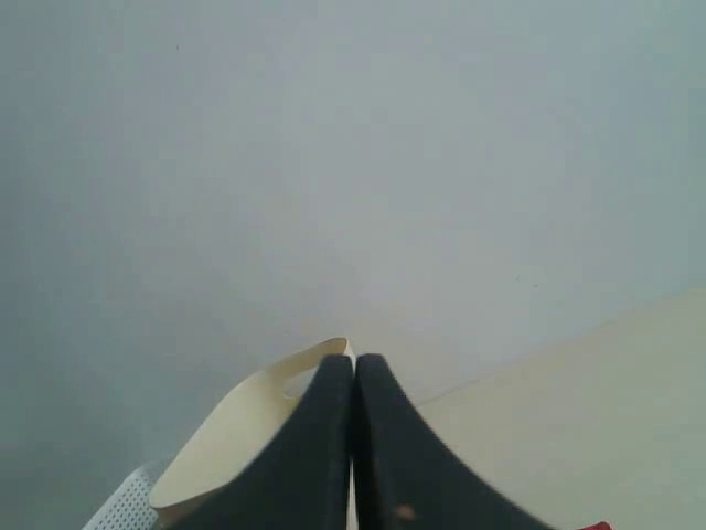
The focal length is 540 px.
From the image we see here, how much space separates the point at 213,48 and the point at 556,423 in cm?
53.1

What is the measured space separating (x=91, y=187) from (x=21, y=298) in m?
0.189

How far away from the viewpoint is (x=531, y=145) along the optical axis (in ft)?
1.968

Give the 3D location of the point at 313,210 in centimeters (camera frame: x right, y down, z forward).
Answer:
(-4.4, -4.0, 64.6)

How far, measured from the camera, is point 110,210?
0.675 metres

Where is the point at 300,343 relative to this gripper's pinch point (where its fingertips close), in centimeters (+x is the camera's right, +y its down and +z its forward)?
(-6.4, 9.5, 57.4)

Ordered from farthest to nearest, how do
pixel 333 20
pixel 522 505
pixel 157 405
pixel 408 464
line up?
pixel 157 405 > pixel 333 20 > pixel 522 505 > pixel 408 464

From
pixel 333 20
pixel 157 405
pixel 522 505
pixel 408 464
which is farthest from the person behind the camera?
pixel 157 405

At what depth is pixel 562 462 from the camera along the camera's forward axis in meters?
0.473

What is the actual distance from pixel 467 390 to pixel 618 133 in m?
0.338

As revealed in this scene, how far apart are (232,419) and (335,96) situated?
38.8 centimetres

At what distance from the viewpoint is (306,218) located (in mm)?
650

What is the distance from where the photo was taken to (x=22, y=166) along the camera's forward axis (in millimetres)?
673

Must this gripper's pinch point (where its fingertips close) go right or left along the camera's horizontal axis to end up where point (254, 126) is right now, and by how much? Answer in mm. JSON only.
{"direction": "left", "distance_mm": 111}

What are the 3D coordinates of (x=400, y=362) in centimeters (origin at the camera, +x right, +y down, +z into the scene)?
(6.3, 14.9, 68.4)

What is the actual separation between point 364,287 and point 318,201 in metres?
0.120

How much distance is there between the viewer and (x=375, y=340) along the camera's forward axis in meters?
0.681

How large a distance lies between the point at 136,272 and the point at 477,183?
17.11 inches

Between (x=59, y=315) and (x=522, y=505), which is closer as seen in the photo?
(x=522, y=505)

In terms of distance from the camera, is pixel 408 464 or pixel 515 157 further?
pixel 515 157

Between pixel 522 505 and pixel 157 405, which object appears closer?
pixel 522 505

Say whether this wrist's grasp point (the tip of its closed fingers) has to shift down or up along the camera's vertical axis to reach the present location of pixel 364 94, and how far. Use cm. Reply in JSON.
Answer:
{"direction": "up", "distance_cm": 19.8}

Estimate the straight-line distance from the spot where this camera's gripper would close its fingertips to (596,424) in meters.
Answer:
0.454

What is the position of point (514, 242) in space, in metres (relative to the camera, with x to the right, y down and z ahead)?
(0.189, -0.002, 0.630)

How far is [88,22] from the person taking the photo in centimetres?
61.9

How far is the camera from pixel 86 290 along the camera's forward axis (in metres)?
0.708

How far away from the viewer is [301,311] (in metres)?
0.682
